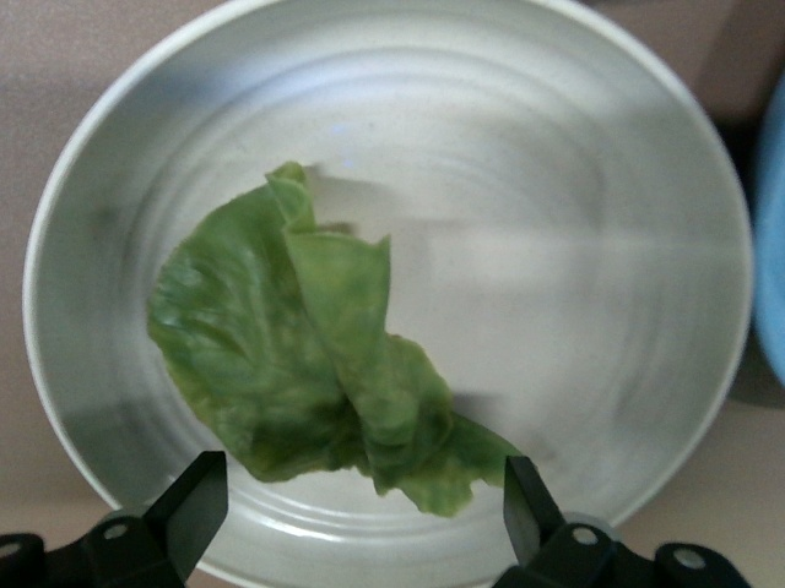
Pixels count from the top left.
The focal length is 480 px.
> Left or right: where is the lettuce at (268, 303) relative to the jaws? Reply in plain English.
To grasp the lettuce at (268, 303), the jaws have to slide left.
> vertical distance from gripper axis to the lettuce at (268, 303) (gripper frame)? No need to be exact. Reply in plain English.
From the hand camera's perspective, the lettuce at (268, 303) is offset from the gripper centerline by 64 mm up.
